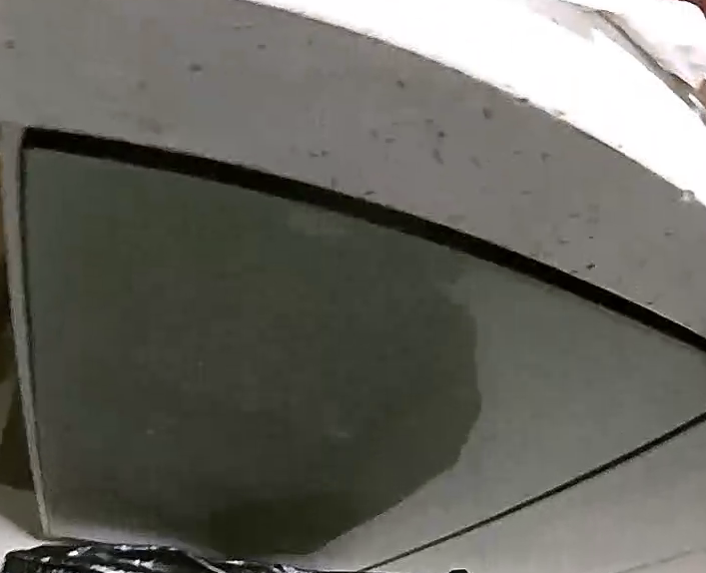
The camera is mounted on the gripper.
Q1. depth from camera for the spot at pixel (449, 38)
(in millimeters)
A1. 137

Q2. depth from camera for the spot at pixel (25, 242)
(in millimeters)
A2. 218

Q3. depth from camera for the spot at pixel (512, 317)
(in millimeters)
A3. 254

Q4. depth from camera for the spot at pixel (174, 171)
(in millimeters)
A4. 190

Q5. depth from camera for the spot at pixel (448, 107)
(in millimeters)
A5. 140

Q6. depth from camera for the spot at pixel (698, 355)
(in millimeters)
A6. 274

